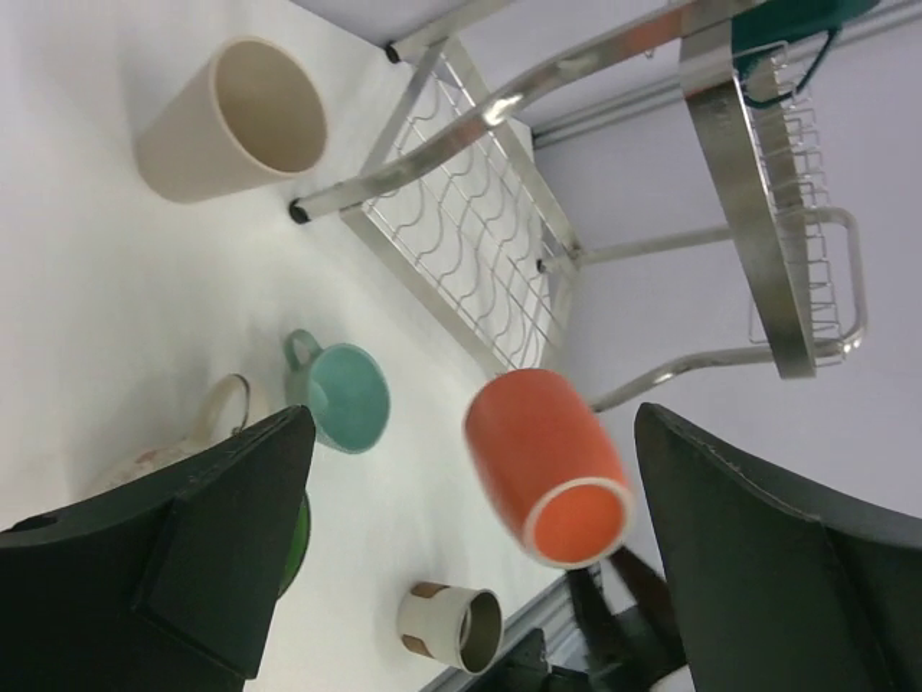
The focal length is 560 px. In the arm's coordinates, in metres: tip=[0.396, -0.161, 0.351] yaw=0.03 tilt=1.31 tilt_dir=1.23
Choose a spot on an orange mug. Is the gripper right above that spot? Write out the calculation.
Orange mug: pixel (545, 457)
Spot straight below the gripper: (46, 460)
Gap right in the picture ≈ 0.134 m
Gap up in the picture ≈ -0.002 m
Picture right, in the arm's axes = (cos(yaw), sin(yaw)) = (cos(0.03), sin(0.03)) = (1.000, 0.030)
Picture up, in the arm's axes = (-sin(yaw), cos(yaw)) = (-0.030, 1.000)
Move = gap right · picture right + gap up · picture up = 0.134 · (1.000, 0.030) + (-0.002) · (-0.030, 1.000) = (0.134, 0.002) m
Target = tip + move = (0.396, -0.161) + (0.134, 0.002) = (0.530, -0.159) m
Distance to move = √(0.134² + 0.002²) = 0.134 m
Lined up (within 0.02 m)? 0.134 ≥ 0.02, so no
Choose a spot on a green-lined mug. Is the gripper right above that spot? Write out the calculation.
Green-lined mug: pixel (340, 382)
Spot straight below the gripper: (46, 460)
Gap right in the picture ≈ 0.210 m
Gap up in the picture ≈ 0.079 m
Picture right, in the arm's axes = (cos(yaw), sin(yaw)) = (cos(0.03), sin(0.03)) = (1.000, 0.030)
Picture up, in the arm's axes = (-sin(yaw), cos(yaw)) = (-0.030, 1.000)
Move = gap right · picture right + gap up · picture up = 0.210 · (1.000, 0.030) + 0.079 · (-0.030, 1.000) = (0.208, 0.085) m
Target = tip + move = (0.396, -0.161) + (0.208, 0.085) = (0.604, -0.076) m
Distance to move = √(0.208² + 0.085²) = 0.225 m
Lined up (within 0.02 m)? 0.225 ≥ 0.02, so no
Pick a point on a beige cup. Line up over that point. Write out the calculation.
Beige cup: pixel (257, 90)
Spot straight below the gripper: (46, 460)
Gap right in the picture ≈ 0.054 m
Gap up in the picture ≈ 0.252 m
Picture right, in the arm's axes = (cos(yaw), sin(yaw)) = (cos(0.03), sin(0.03)) = (1.000, 0.030)
Picture up, in the arm's axes = (-sin(yaw), cos(yaw)) = (-0.030, 1.000)
Move = gap right · picture right + gap up · picture up = 0.054 · (1.000, 0.030) + 0.252 · (-0.030, 1.000) = (0.046, 0.254) m
Target = tip + move = (0.396, -0.161) + (0.046, 0.254) = (0.442, 0.093) m
Distance to move = √(0.046² + 0.254²) = 0.258 m
Lined up before the move (within 0.02 m)? 0.258 ≥ 0.02, so no
